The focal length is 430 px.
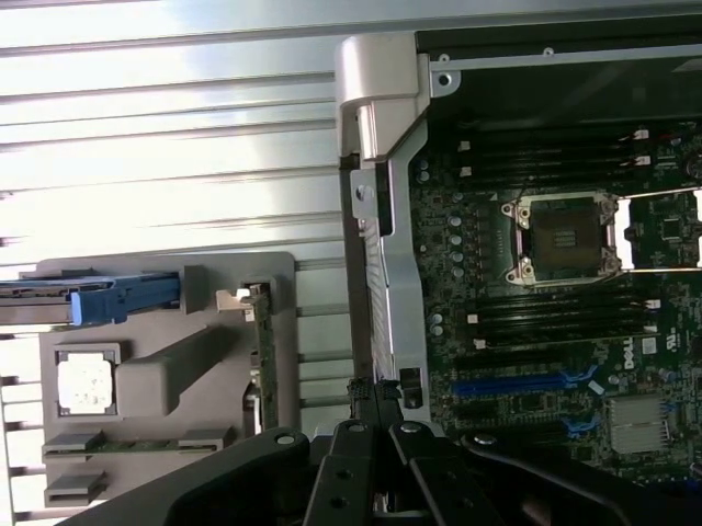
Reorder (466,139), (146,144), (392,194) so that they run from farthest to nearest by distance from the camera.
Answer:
(146,144) → (466,139) → (392,194)

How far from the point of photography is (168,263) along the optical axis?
1.189ft

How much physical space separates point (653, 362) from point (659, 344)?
1.6cm

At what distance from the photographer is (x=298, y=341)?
0.373m

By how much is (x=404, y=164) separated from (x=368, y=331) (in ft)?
0.560

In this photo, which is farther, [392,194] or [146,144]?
[146,144]

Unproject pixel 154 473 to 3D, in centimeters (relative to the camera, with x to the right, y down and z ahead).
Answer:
(-16.7, 17.6, 36.5)

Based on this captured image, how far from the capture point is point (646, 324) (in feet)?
1.132

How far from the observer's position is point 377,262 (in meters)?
0.230

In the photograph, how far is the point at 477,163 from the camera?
345mm

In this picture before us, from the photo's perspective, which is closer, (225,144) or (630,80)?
(630,80)

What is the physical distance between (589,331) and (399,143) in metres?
0.246

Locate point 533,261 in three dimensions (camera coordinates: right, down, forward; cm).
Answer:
(15.0, -0.6, 35.1)

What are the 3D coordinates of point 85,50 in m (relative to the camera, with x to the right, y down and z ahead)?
(-0.225, -0.185, 0.362)

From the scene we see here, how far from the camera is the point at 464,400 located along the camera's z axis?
1.165 feet

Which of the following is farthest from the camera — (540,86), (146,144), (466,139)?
(146,144)

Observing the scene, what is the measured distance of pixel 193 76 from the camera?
1.190 ft

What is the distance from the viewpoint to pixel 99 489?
35.7 cm

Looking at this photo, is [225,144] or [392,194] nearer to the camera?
[392,194]

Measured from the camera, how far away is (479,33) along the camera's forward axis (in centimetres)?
19.9

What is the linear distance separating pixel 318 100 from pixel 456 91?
0.185 m

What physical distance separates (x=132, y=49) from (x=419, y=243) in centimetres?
29.2

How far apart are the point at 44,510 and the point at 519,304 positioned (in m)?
0.446
